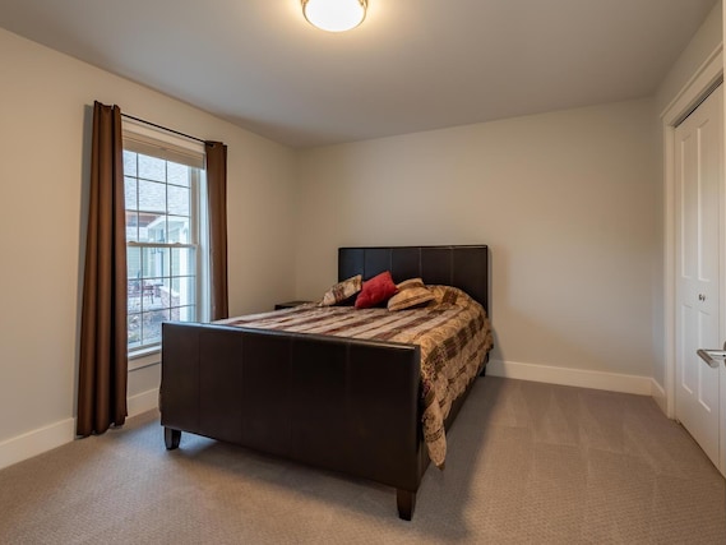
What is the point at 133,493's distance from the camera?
184cm

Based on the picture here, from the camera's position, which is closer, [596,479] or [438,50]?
[596,479]

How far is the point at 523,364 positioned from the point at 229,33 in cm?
350

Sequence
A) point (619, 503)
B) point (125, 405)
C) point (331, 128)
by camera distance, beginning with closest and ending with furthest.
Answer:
1. point (619, 503)
2. point (125, 405)
3. point (331, 128)

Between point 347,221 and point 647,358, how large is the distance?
3102mm

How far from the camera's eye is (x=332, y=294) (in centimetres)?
359

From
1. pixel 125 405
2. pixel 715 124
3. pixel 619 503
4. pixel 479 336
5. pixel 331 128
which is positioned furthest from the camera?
pixel 331 128

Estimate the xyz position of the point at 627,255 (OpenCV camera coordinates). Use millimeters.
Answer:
(2228, -140, 3128)

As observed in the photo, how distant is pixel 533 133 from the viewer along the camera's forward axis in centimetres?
343

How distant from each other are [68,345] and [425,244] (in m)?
3.05

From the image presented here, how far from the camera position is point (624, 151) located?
312 cm

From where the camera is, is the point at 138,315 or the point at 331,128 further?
the point at 331,128

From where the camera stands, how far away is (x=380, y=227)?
412 cm

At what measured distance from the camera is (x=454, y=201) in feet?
12.3

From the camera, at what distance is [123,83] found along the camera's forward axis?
2.69 m

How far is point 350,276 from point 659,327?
9.07ft

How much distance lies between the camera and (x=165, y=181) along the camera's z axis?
3.08 m

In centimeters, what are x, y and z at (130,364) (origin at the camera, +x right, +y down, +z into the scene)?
(-173, 68, 277)

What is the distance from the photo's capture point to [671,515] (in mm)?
1648

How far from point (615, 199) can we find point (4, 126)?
170 inches

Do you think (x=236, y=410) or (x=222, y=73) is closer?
(x=236, y=410)

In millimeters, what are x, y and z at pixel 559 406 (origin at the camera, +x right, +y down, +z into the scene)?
(1519, 1035, 2868)

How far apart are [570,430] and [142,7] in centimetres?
354
